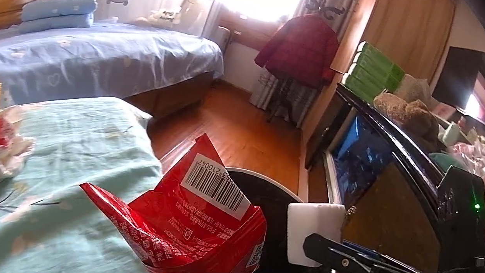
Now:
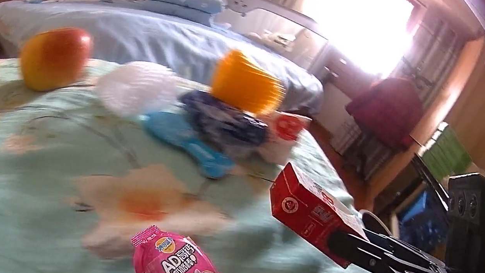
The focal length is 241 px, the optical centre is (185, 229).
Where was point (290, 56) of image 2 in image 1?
[182, 28]
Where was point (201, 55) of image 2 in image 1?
[21, 71]
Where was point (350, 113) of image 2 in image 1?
[261, 65]
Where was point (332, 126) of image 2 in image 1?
[248, 84]
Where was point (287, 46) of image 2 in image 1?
[174, 19]
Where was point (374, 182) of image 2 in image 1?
[305, 126]
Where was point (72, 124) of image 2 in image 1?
out of view
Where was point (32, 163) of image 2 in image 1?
out of view
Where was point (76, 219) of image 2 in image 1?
out of view
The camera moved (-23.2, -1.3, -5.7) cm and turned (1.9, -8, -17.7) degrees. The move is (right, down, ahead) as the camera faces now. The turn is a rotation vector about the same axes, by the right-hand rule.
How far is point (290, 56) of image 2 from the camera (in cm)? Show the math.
Same point in image 1: (182, 28)
Lens distortion: too large to triangulate
Depth by eye ≈ 142.0 cm
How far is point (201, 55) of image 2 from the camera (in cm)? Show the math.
Same point in image 1: (21, 71)
Lens distortion: too large to triangulate
Depth by eye ≈ 46.7 cm
